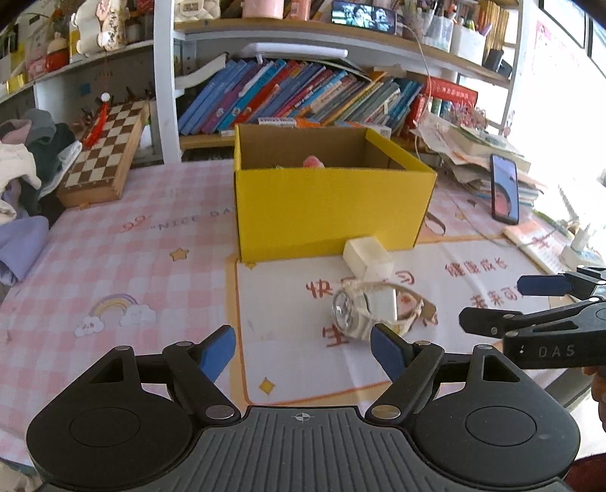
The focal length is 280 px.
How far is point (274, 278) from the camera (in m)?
0.318
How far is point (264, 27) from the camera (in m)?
0.463
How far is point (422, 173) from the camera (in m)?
0.300
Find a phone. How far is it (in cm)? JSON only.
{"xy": [504, 189], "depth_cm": 49.0}
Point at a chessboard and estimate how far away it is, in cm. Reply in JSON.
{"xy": [104, 151], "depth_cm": 43.0}
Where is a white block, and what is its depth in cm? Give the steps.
Pixel: (367, 256)
Opposite edges: (344, 260), (392, 257)
Size in the image = √((392 − 344)² + (260 − 257)²) = 48 px
Physical size ≈ 5.8 cm
Depth = focal length × physical size / size in the image = 280 × 5.8 / 48 = 33.8 cm
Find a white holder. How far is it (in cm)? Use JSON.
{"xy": [382, 305], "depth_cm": 24.0}
